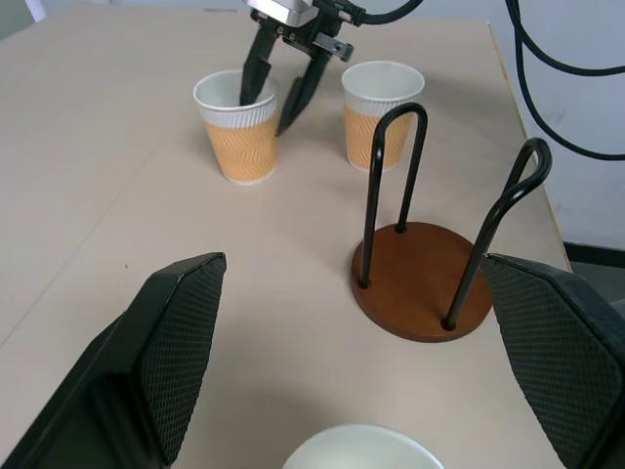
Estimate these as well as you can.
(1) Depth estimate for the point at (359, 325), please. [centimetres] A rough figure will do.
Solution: roughly 27 cm
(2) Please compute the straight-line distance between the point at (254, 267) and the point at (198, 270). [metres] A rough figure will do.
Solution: roughly 0.22 m
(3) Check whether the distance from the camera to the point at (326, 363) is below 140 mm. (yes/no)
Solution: no
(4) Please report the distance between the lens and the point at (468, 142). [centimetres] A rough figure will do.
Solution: roughly 40 cm
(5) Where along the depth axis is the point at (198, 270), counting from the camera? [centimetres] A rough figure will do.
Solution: roughly 9 cm
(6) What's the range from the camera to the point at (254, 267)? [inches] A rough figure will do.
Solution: roughly 12 in
